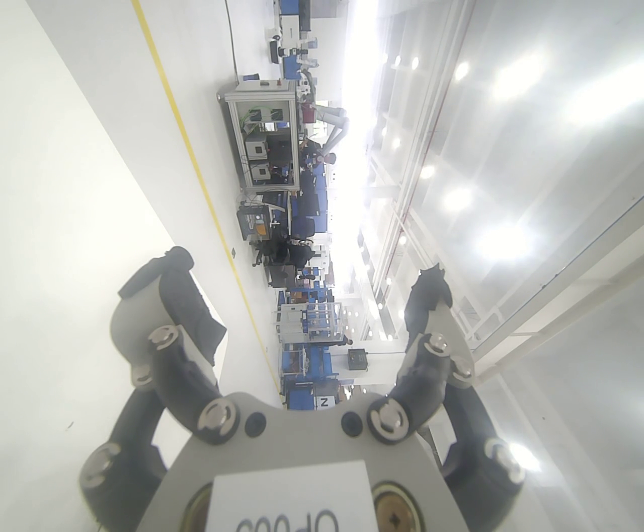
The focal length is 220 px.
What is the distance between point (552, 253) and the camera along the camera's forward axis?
3.45 meters

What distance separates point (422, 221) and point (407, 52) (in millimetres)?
4102

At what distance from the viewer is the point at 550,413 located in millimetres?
3839

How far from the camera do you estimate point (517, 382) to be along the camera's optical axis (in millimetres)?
4418

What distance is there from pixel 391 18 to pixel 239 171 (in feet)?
18.27

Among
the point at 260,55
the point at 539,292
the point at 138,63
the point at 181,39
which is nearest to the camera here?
the point at 138,63

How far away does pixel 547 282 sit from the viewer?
3565 millimetres

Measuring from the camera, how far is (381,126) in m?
6.39

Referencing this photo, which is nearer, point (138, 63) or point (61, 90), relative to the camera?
point (61, 90)

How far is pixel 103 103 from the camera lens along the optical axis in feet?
3.90

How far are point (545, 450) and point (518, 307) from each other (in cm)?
242.0

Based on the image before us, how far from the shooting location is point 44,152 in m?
0.29

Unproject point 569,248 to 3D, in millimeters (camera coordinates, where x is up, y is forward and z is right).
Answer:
(228, 3249, 3758)

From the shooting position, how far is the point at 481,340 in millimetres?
5201

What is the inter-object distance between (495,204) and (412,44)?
14.383ft

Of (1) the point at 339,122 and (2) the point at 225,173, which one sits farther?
(1) the point at 339,122

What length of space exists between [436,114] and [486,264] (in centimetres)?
352.7

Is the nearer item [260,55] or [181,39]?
[181,39]

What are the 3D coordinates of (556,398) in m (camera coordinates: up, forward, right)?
(-2.252, 3.768, 4.140)

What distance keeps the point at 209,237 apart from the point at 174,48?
1.55 metres

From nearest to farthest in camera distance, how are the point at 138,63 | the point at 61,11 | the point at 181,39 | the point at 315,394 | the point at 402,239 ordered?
the point at 61,11
the point at 138,63
the point at 181,39
the point at 315,394
the point at 402,239

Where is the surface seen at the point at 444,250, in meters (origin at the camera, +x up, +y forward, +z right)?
(0.337, 5.502, 3.294)

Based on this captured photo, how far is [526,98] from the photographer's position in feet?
11.34
